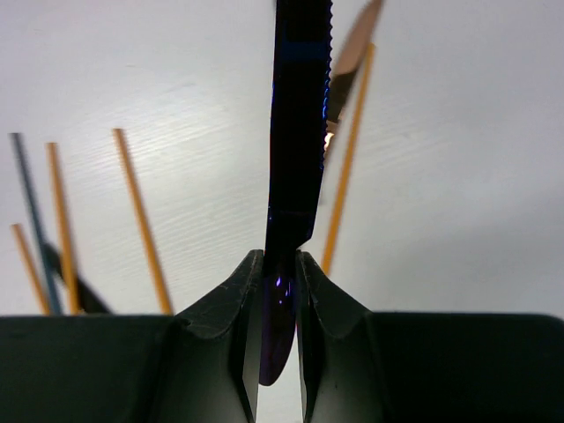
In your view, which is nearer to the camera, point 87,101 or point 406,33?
point 406,33

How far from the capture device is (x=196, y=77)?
0.275 metres

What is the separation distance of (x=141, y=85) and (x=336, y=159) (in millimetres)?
169

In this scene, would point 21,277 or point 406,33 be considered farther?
point 21,277

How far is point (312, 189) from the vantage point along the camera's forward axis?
130mm

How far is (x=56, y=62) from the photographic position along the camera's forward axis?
11.25 inches

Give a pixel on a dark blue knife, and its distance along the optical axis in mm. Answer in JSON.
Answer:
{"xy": [300, 106], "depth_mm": 116}

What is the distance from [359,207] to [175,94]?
17.3 centimetres

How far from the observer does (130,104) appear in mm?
283

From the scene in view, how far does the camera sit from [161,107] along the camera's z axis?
281 mm

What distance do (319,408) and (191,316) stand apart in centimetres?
3.4

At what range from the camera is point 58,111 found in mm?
291

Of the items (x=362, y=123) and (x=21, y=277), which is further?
(x=21, y=277)

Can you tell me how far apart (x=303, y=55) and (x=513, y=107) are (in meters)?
0.221

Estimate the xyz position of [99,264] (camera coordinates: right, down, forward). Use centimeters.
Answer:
(-15.8, 4.8, 30.4)

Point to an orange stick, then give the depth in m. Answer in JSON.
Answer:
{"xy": [348, 168], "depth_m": 0.271}

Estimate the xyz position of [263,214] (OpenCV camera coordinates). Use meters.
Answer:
(-0.012, 0.004, 0.283)

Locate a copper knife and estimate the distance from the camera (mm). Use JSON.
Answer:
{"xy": [352, 53], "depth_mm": 259}

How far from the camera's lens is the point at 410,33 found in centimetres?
25.5

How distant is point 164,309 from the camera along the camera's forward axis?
0.301 m
